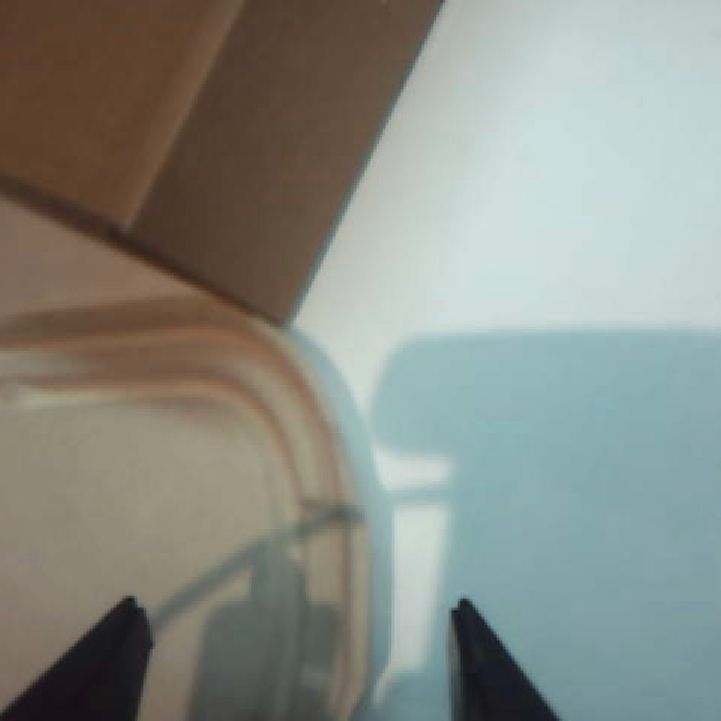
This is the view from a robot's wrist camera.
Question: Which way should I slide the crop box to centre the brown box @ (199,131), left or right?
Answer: left

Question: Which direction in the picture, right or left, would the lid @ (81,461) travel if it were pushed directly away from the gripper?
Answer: left

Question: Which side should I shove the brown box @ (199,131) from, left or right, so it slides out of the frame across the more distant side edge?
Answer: left

